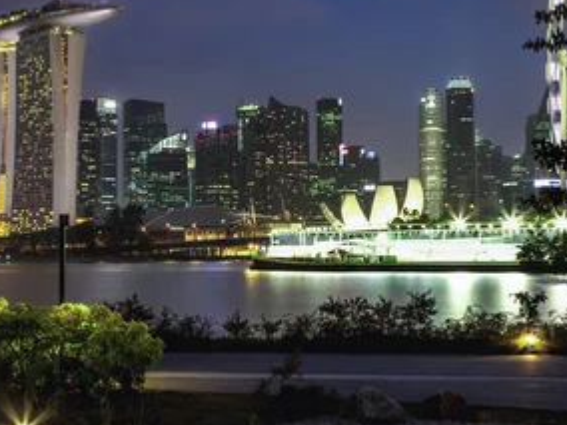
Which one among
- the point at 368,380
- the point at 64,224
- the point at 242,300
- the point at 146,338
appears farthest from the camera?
the point at 242,300

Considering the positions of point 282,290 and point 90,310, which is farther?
point 282,290

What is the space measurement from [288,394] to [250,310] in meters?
35.0

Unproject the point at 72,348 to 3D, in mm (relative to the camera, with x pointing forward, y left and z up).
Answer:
(11746, 2297, -1481)

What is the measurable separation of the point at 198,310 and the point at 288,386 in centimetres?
3486

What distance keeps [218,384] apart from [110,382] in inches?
124

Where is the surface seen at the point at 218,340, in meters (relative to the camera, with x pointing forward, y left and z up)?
(20.33, 1.22, -2.39)

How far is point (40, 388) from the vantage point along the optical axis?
11.7m

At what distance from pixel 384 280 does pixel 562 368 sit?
62.0 m

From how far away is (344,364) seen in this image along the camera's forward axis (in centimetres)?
1754

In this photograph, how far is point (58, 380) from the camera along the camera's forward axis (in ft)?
37.4

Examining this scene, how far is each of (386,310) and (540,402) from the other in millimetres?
8849

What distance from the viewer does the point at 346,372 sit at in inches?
646

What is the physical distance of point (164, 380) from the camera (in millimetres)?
14999

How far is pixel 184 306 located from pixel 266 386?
36891 millimetres

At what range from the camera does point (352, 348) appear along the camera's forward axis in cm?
1975

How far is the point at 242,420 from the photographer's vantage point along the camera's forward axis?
11.8 metres

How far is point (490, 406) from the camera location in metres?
12.8

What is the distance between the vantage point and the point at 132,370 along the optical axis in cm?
1209

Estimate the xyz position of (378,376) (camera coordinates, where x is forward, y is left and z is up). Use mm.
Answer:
(15773, -1356, -2353)

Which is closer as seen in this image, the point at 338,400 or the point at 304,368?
the point at 338,400

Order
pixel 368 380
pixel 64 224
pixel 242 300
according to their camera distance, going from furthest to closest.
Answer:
pixel 242 300 → pixel 64 224 → pixel 368 380

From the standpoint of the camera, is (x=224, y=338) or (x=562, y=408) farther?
(x=224, y=338)
